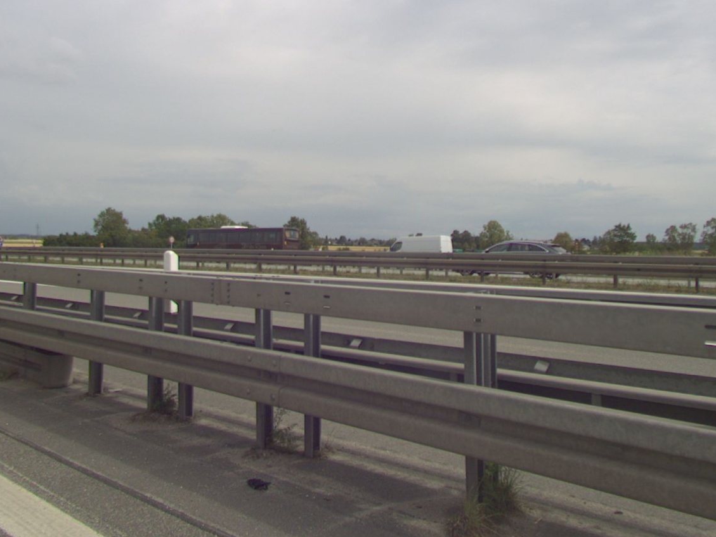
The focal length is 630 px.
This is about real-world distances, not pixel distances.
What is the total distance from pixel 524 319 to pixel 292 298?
19.7 feet

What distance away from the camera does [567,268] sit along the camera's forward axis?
18.6 m

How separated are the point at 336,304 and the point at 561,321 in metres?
4.86

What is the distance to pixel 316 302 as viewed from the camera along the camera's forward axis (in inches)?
569

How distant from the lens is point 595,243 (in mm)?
23472

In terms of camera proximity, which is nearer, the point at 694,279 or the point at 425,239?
the point at 694,279

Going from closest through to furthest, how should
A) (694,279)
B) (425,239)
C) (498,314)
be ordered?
(498,314), (694,279), (425,239)

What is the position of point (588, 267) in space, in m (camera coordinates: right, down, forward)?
(6.48, -0.06, 18.21)

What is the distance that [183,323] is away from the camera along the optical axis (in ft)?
36.0

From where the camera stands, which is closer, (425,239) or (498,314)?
(498,314)

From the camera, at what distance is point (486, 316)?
476 inches

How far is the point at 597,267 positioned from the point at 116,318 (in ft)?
42.4

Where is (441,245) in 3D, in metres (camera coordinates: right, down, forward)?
(6.03, -1.65, 46.17)

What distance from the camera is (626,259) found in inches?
704

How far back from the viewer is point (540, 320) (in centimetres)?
1144

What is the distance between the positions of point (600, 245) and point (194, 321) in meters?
16.9

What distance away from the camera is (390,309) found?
1323cm

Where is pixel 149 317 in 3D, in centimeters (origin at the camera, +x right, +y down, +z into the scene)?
(-392, 90, 1184)

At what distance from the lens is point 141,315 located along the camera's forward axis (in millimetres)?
12181

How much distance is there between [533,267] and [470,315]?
7614 millimetres

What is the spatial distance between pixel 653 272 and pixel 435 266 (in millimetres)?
6493

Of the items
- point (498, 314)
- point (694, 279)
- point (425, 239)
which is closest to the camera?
point (498, 314)
